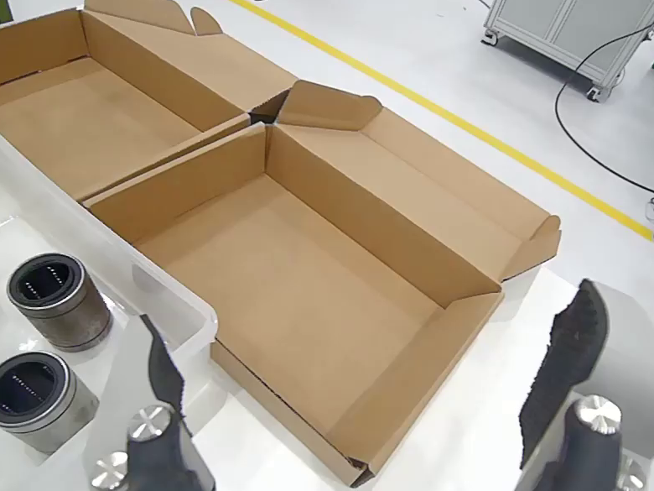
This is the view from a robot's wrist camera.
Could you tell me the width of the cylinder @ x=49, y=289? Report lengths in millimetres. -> 57mm
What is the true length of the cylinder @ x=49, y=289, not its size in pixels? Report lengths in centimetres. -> 8.3cm
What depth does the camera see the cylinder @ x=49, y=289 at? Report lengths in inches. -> 12.2in
